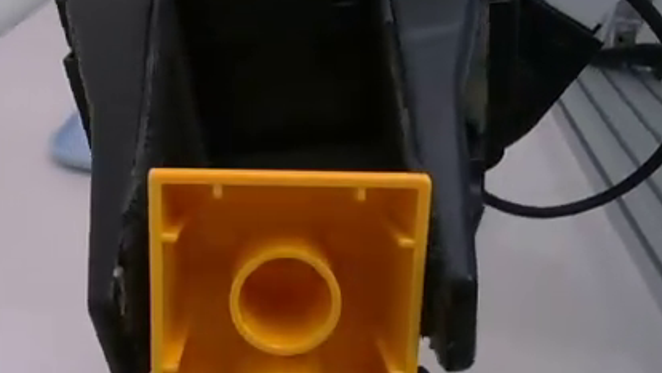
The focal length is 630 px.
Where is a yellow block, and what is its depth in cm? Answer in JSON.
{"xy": [287, 276], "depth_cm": 8.2}
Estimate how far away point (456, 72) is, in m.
0.09
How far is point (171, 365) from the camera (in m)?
0.08
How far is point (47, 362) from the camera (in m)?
0.37
